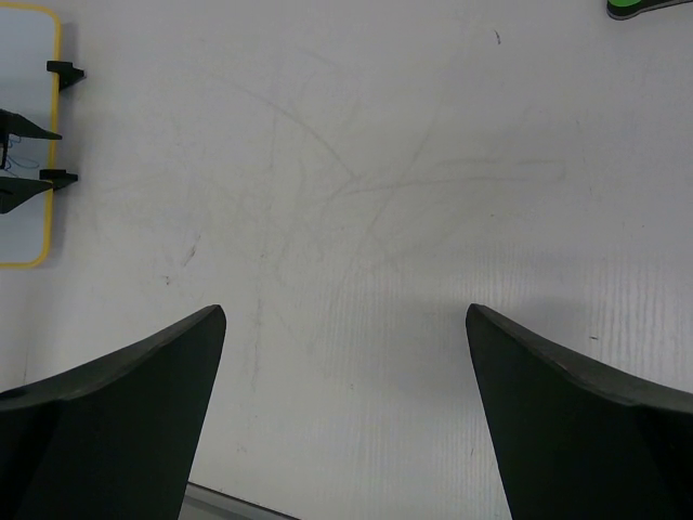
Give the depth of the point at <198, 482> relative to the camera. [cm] 42.3 cm
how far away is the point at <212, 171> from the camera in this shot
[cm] 45.5 cm
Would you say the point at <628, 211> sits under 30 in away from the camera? yes
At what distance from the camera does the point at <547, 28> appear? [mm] 322 mm
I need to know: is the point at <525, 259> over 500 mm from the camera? no
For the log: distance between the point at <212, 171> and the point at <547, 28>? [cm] 33.8 cm
